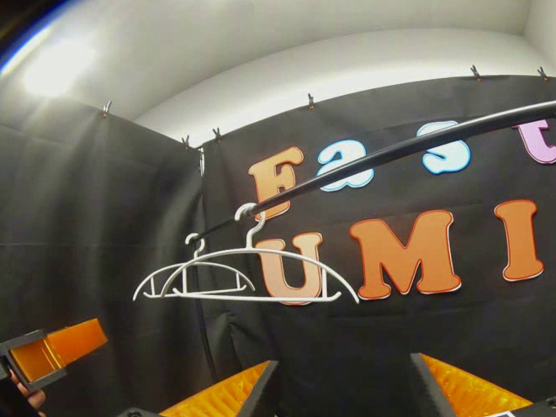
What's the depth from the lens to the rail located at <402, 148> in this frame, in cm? It's roughly 27.1 cm from the lens.
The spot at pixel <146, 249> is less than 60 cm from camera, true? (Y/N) N.
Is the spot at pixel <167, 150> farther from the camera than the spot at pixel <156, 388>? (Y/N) Y.
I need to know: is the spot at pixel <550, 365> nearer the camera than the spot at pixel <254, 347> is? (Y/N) Y.
